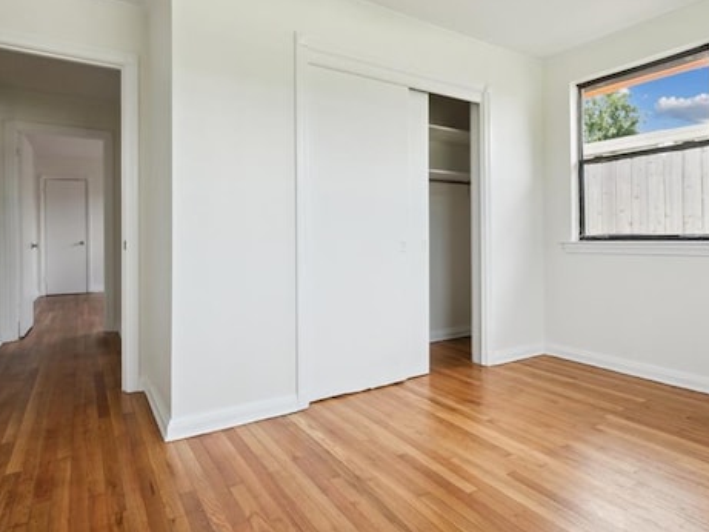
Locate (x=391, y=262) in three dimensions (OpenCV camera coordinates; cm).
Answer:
(24, -3, 302)

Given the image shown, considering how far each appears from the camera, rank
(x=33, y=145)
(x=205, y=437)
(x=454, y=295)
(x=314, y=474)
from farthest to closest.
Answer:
1. (x=33, y=145)
2. (x=454, y=295)
3. (x=205, y=437)
4. (x=314, y=474)

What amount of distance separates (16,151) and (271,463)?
13.4 feet

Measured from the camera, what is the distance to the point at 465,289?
4457mm

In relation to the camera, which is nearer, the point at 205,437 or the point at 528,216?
the point at 205,437

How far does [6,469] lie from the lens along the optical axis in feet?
6.18

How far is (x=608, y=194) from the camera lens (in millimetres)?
3450

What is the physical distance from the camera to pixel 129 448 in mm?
2089

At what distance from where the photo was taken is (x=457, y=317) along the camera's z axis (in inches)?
175

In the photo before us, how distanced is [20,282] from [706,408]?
5.53 m

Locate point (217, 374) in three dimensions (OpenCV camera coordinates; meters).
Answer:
(-0.70, 0.55, 2.31)

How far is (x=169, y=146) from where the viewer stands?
7.14 feet

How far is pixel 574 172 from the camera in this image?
3.60 meters

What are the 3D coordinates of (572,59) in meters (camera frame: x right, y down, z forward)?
(1.73, -1.65, 3.55)

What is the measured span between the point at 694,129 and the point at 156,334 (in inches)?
142

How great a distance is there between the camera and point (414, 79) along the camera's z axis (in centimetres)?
303

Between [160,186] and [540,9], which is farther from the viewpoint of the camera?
[540,9]

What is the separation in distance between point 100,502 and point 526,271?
323 centimetres

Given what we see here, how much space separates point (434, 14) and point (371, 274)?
1.78 metres

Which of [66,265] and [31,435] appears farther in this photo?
[66,265]

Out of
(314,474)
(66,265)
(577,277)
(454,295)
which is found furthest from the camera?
(66,265)

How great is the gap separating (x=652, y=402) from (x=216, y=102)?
118 inches

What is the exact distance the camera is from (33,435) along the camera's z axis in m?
2.21
